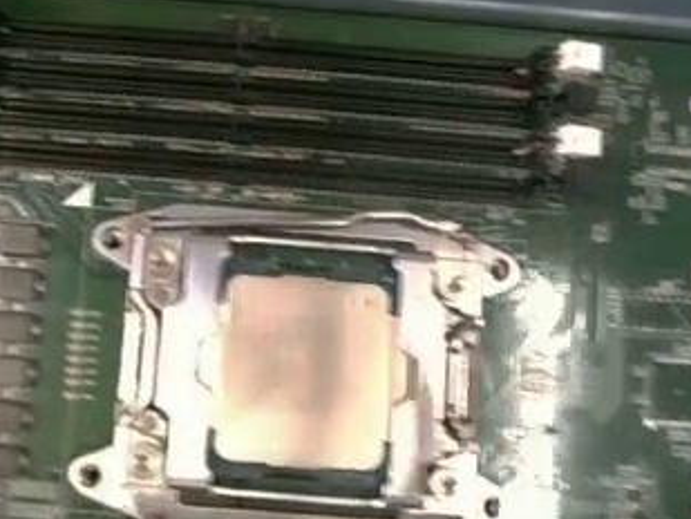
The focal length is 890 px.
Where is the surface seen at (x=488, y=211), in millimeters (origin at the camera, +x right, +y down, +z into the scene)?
(34, -12, 226)

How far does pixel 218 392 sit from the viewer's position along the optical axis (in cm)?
20.2

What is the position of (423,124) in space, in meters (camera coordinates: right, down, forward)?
(0.019, -0.034, 0.225)

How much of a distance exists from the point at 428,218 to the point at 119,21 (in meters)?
0.090

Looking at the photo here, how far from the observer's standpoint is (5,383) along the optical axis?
0.641 feet

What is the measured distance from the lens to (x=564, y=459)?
0.221 metres

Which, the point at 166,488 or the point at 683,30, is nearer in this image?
the point at 166,488

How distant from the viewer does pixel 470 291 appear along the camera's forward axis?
0.216 meters

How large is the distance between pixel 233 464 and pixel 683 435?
0.356 feet

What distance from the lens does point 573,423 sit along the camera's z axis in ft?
0.730

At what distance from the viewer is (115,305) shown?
206 millimetres

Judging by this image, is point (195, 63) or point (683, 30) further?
point (683, 30)

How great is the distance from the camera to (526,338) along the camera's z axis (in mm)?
223

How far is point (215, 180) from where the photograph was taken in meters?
0.214

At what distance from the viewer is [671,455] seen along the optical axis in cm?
22.6

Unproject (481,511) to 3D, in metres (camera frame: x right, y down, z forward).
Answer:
(0.031, 0.059, 0.215)

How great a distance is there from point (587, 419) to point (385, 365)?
0.052m

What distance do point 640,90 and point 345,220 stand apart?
8.4 cm

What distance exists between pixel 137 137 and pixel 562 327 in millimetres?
113

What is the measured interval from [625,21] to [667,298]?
0.070 m

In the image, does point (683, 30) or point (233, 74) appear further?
point (683, 30)
